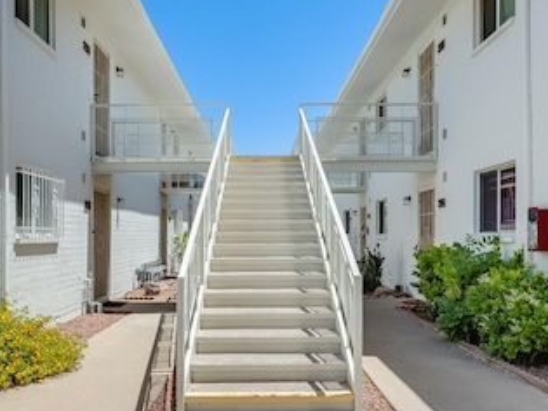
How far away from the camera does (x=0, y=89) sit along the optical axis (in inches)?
248

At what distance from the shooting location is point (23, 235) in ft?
22.1

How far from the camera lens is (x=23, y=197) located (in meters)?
6.97

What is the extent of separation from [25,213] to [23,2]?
298 centimetres

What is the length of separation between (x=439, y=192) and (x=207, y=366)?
6.78m

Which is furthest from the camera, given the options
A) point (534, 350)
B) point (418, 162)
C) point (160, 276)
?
point (160, 276)

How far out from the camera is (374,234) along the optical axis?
598 inches

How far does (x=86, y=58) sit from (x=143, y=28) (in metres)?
1.46

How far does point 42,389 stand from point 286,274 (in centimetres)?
280

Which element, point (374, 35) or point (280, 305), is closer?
point (280, 305)

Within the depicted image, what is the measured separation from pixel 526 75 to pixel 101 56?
8119mm

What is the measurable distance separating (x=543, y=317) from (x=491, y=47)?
14.6 ft

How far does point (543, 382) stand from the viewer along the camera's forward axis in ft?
16.2

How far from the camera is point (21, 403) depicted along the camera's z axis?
4.39m

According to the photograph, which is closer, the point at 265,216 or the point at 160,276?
the point at 265,216

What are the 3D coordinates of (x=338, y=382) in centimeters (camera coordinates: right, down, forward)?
(57, 157, 443)

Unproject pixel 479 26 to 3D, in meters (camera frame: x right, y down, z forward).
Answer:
(3.27, -2.81, 8.44)

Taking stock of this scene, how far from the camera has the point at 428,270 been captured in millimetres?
8286

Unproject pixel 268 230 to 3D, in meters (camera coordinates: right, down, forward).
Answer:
(-0.08, 0.38, 7.29)

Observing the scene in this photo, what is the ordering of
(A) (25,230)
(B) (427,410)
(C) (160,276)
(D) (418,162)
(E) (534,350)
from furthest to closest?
(C) (160,276)
(D) (418,162)
(A) (25,230)
(E) (534,350)
(B) (427,410)

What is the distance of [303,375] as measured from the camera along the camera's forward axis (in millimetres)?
4438

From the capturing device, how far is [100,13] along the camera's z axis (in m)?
9.78
